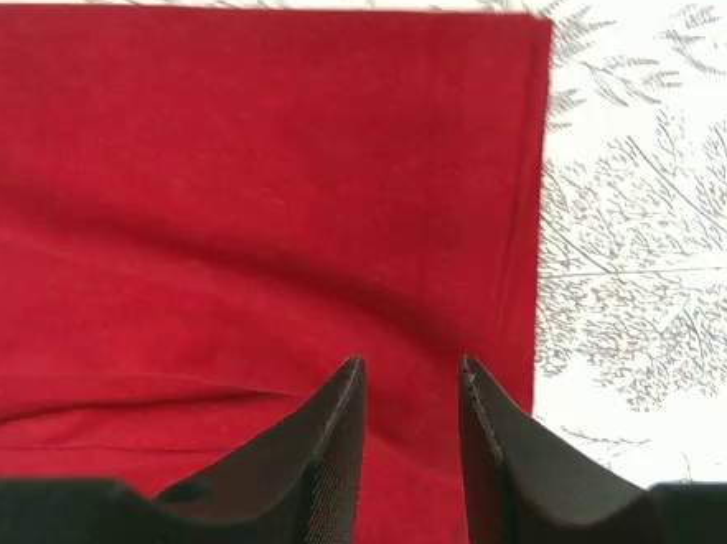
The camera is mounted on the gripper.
How far are you from the red cloth near (x=160, y=213)? Measure from the fingertips.
(1) 2.1 cm
(2) 10.1 cm
(3) 4.6 cm
2
